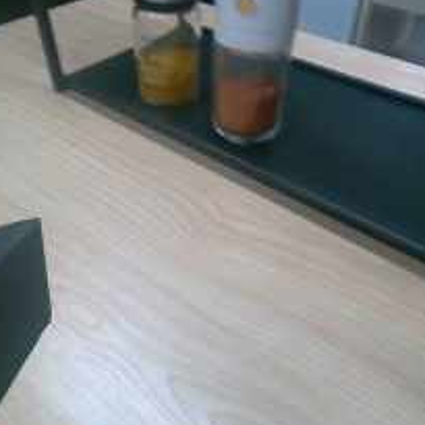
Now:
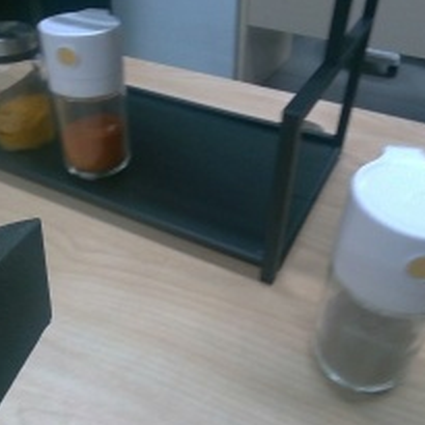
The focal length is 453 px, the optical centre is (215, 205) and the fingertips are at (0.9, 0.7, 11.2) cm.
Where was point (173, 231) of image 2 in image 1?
[326, 210]
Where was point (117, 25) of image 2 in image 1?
out of view
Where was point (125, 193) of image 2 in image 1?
[276, 163]
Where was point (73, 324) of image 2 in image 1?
[222, 295]
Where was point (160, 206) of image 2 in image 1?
[312, 181]
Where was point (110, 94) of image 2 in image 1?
[280, 51]
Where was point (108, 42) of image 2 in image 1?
out of view
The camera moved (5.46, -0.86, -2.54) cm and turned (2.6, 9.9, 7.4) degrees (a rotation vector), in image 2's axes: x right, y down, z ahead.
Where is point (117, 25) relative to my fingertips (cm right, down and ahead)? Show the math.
In image 1: out of view, so can't triangulate
Depth ~ 32.1 cm
Right of the camera = (x - centre x) * depth / focal length = (117 - 215) * 32.1 / 453 = -6.9 cm
Down from the camera = (y - centre y) * depth / focal length = (25 - 205) * 32.1 / 453 = -12.8 cm
Offset = (right, down, depth) - fingertips = (-6.9, -12.8, 32.1) - (0.9, 0.7, 11.2) = (-7.8, -13.5, 20.9) cm
Would the fingertips close on that exact spot? no
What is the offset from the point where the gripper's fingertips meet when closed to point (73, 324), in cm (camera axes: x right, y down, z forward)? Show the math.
In image 1: (222, 295)
Lens distortion: small
Without the rotation = (222, 295) rotated by (-2.6, -9.9, -7.4) degrees = (156, 321)
Shift in x = 156 - 73 = 83 px
Pixels from centre = 156 - 215 = -59 px
Depth = (focal length * move right - pixels from centre * move ahead) / shift = (453 * 5.46 - (-59) * (-2.54)) / 83 = (2473.38 - 149.86) / 83 = 2323.52 / 83 = 28.0 cm
Right of the camera = (x - centre x) * depth / focal length = (73 - 215) * 28.0 / 453 = -8.8 cm
Down from the camera = (y - centre y) * depth / focal length = (324 - 205) * 28.0 / 453 = 7.4 cm
Offset = (right, down, depth) - fingertips = (-8.8, 7.4, 28.0) - (0.9, 0.7, 11.2) = (-9.7, 6.7, 16.8) cm
Would the fingertips close on that exact spot? no
